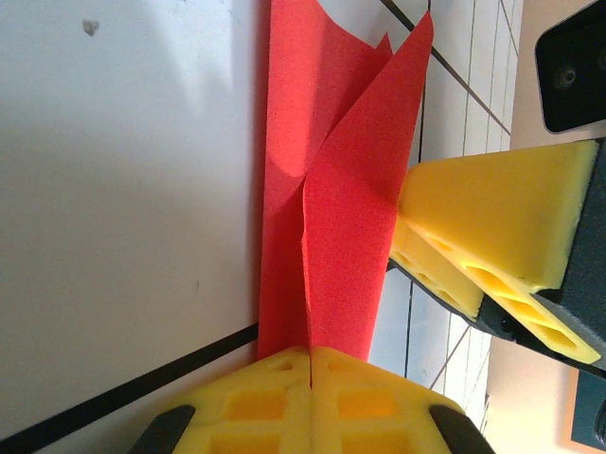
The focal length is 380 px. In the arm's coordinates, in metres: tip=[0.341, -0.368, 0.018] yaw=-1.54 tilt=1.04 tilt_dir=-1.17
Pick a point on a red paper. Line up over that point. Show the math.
Red paper: pixel (354, 179)
Going straight down, the gripper lands at: (277, 356)
Gap right in the image: about 0.023 m
Gap up in the image: about 0.046 m
Image right, in the arm's axes = (cos(yaw), sin(yaw)) = (cos(-1.54), sin(-1.54)) = (0.031, -1.000)
Image up, in the arm's axes = (-sin(yaw), cos(yaw)) = (1.000, 0.031)
Move = gap right * image right + gap up * image up = 0.023 * (0.031, -1.000) + 0.046 * (1.000, 0.031) = (0.047, -0.022) m
Target = tip + move = (0.341, -0.368) + (0.047, -0.022) = (0.388, -0.390) m
Distance to move = sqrt(0.047^2 + (-0.022)^2) = 0.052 m
Already lined up (within 0.02 m)? 0.052 >= 0.02, so no
